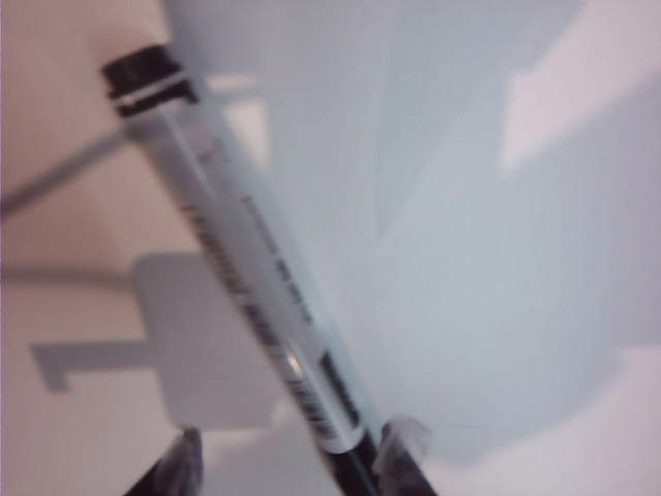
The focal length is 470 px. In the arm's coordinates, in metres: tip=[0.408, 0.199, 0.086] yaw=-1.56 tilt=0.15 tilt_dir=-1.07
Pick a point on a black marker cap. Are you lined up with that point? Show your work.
Black marker cap: at (131, 72)
Where the gripper would land: (289, 311)
Offset right in the image ≈ -0.029 m
Offset up in the image ≈ 0.063 m
Image right, in the arm's axes = (cos(yaw), sin(yaw)) = (cos(-1.56), sin(-1.56)) = (0.011, -1.000)
Image up, in the arm's axes = (-sin(yaw), cos(yaw)) = (1.000, 0.011)
Move = offset right × image right + offset up × image up = -0.029 × (0.011, -1.000) + 0.063 × (1.000, 0.011) = (0.063, 0.030) m
New position = tip + move = (0.408, 0.199) + (0.063, 0.030) = (0.471, 0.229) m
Distance to move = √(0.063² + 0.030²) = 0.070 m
Lined up (within 0.02 m)? 0.070 ≥ 0.02, so no
